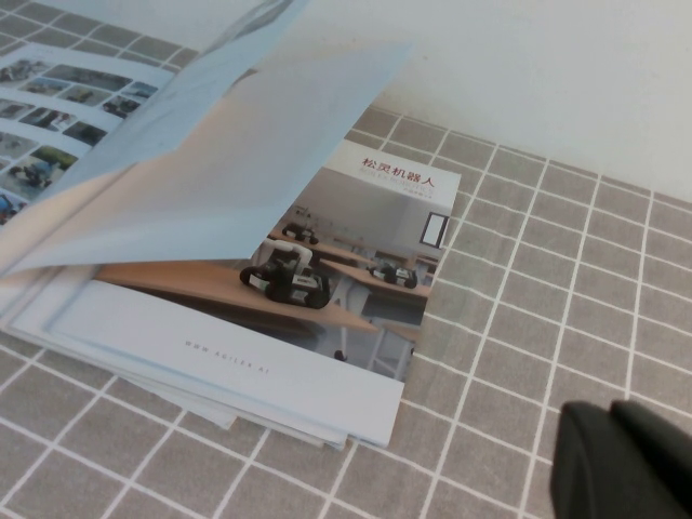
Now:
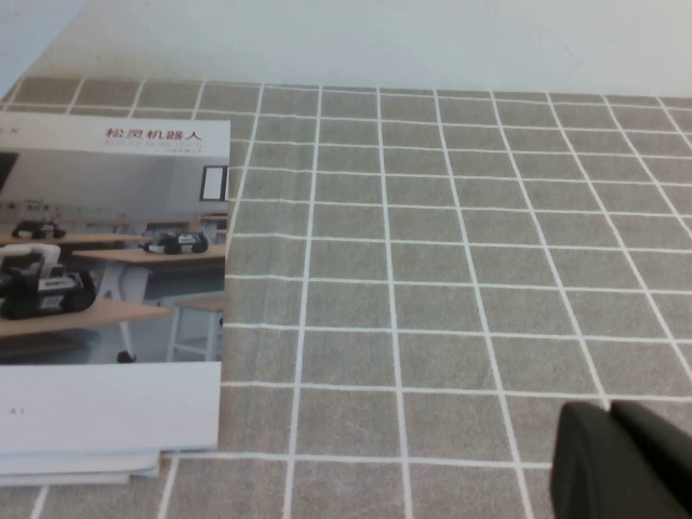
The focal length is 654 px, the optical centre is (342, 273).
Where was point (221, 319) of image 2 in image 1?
[412, 349]
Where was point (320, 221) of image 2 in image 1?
[510, 288]
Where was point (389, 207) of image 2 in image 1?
[574, 294]
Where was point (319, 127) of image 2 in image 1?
[535, 199]
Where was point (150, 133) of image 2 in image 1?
[396, 170]
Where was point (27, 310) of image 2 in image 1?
[282, 296]
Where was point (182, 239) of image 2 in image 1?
[399, 272]
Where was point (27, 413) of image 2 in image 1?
[269, 374]
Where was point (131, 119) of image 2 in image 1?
[384, 152]
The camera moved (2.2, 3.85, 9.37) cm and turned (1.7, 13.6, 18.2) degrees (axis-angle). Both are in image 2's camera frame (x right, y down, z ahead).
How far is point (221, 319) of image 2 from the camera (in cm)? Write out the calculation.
Same point in image 1: (412, 349)
Lens distortion: small
With the camera's turn undone = (412, 349) rotated by (-1.7, -13.6, -18.2) degrees = (282, 367)
Shift in x = 282 - 221 = 61 px
Pixels from centre = 282 - 342 = -60 px
Depth = (focal length * move right - pixels from centre * move ahead) / shift = (654 * 2.2 - (-60) * 9.37) / 61 = (1438.8 - (-562.2)) / 61 = 2001 / 61 = 32.8 cm
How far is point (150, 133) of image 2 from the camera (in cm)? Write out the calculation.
Same point in image 1: (396, 170)
Lens distortion: small
With the camera's turn undone = (396, 170) rotated by (-1.7, -13.6, -18.2) degrees = (210, 201)
Shift in y = 201 - 133 = 68 px
Pixels from centre = 201 - 273 = -72 px
Depth = (focal length * move down - pixels from centre * move ahead) / shift = (654 * 3.85 - (-72) * 9.37) / 68 = (2517.9 - (-674.64)) / 68 = 3192.54 / 68 = 46.9 cm
